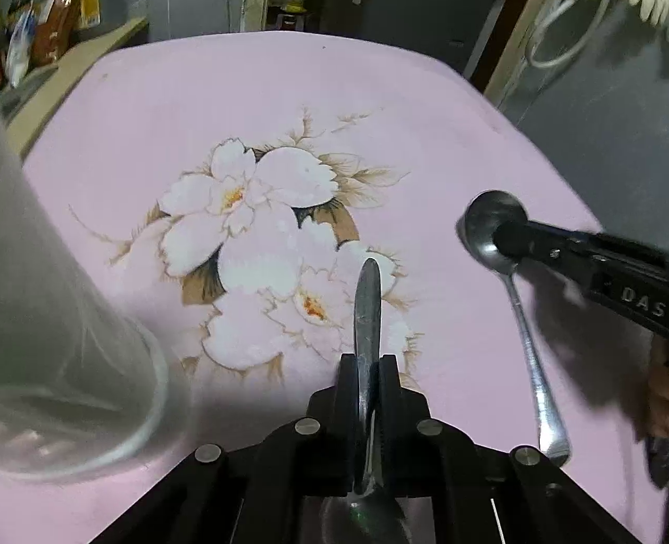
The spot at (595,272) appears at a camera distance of 10.3 cm.
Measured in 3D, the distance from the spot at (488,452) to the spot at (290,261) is 10.9 cm.
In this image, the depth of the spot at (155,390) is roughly 8.6 cm.
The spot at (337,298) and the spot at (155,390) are 8.2 cm apart.
